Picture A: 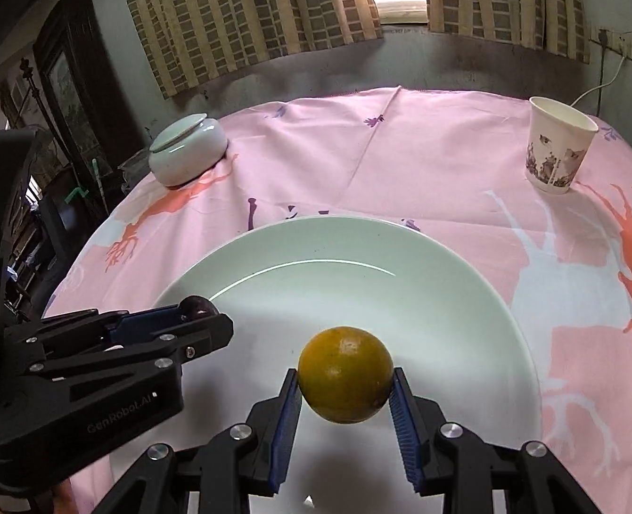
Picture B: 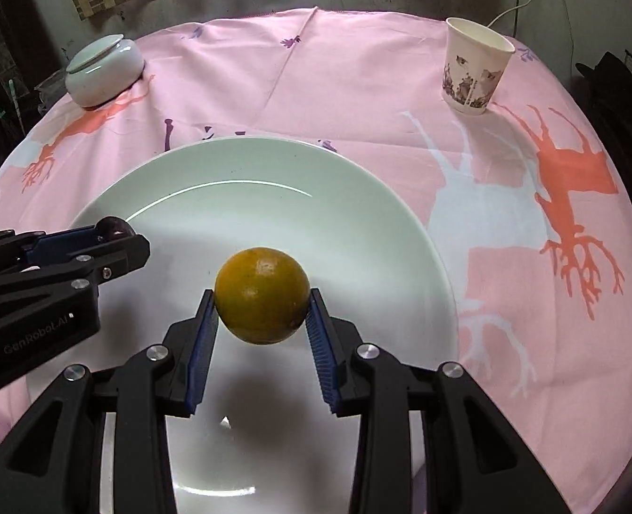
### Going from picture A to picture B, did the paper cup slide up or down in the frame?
up

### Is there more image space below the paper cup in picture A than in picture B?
no

